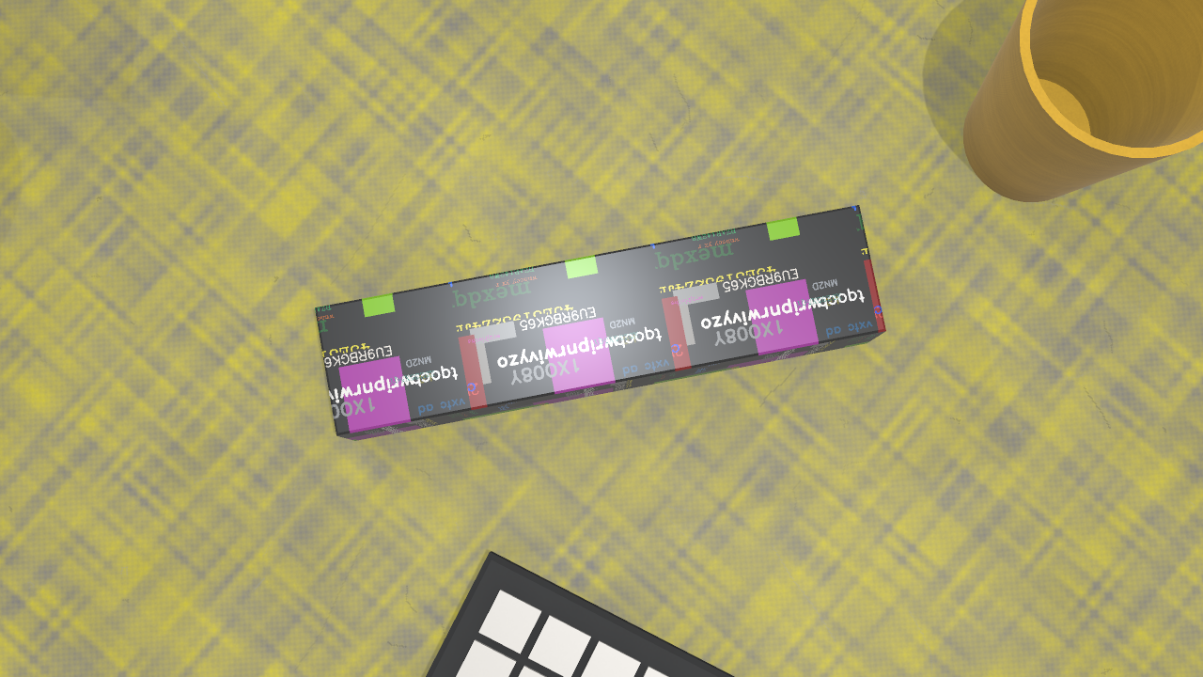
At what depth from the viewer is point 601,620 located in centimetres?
51.1

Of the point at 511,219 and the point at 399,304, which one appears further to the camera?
the point at 511,219

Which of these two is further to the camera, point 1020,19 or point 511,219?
point 511,219

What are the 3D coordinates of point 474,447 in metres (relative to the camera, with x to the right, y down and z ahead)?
(-0.046, 0.039, 0.532)

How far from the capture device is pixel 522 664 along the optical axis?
20.06 inches

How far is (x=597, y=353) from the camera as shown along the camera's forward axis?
1.629 ft

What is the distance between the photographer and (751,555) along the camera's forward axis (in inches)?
20.76

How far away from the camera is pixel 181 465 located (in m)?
0.53

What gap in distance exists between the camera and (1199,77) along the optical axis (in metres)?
0.46

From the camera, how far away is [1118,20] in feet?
1.59

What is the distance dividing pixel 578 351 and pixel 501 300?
0.102 feet

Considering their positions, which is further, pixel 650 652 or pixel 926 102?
pixel 926 102

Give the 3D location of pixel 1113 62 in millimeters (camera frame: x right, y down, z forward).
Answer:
(175, -94, 508)

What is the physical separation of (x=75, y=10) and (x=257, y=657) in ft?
0.81

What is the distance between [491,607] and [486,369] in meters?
0.08

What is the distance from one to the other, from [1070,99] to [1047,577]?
6.81 inches

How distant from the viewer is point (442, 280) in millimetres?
539
